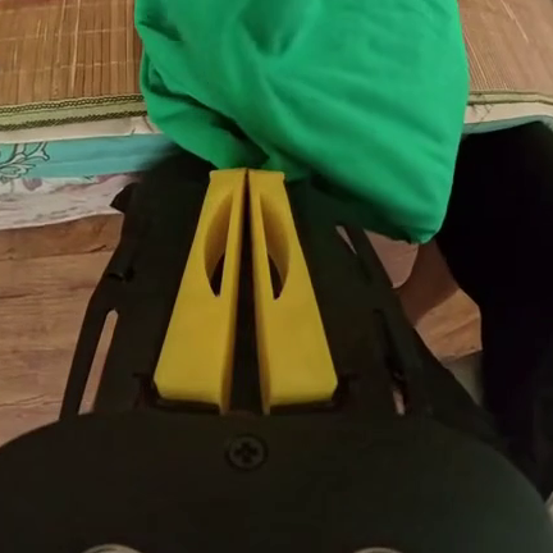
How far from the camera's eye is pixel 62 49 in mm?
187

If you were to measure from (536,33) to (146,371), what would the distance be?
688mm

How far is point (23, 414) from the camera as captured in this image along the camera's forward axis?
0.66 metres

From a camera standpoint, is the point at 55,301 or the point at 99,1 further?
the point at 55,301

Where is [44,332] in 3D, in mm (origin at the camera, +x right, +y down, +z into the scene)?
(-479, 144, 675)

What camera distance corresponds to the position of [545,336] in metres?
0.31

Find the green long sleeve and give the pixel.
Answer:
[301,42]

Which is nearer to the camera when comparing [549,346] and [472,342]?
[549,346]

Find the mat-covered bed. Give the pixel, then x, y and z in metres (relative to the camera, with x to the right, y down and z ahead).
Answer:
(83, 23), at (-0.141, -0.173, 0.191)

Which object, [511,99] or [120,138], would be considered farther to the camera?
[511,99]

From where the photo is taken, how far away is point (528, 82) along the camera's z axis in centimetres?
36.1

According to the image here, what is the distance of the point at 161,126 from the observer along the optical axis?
0.20 meters

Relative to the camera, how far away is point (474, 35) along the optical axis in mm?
323

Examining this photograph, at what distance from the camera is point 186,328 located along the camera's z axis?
7.7 centimetres

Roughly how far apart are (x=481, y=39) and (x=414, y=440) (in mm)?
464

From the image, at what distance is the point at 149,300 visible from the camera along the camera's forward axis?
81 mm

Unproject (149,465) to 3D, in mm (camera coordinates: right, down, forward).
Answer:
(-19, 31, 53)

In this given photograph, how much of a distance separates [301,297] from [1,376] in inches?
33.19

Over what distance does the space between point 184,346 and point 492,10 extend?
22.01 inches
